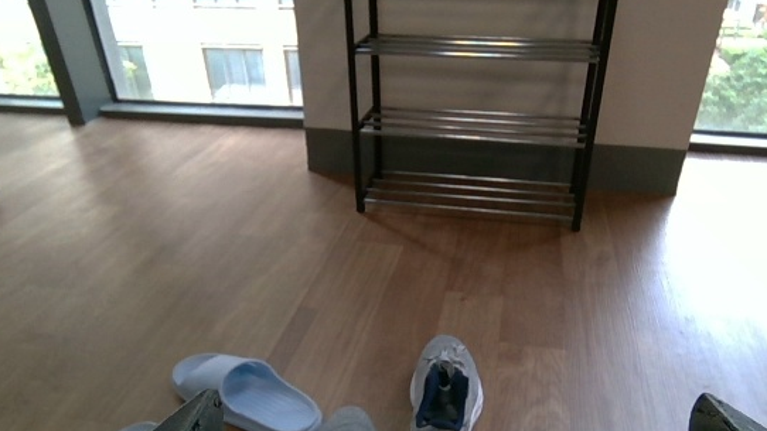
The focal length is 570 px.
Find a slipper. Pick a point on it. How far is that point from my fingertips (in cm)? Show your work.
Where the fingertips would meet: at (454, 408), depth ≈ 10.0 cm
Slipper: at (261, 403), depth ≈ 76.1 cm
Forward = object depth − fingertip depth = 76.1 − 10.0 = 66.1 cm
Right of the fingertips ≈ -21.0 cm
Down from the fingertips ≈ 14.2 cm
Distance = √(forward² + right² + down²) = √(66.1² + (-21.0)² + 14.2²) = 70.8 cm
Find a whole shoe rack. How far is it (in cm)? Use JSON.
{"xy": [389, 187], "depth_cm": 143.4}
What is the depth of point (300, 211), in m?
1.316
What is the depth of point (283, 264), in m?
1.113
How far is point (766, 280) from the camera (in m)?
1.077
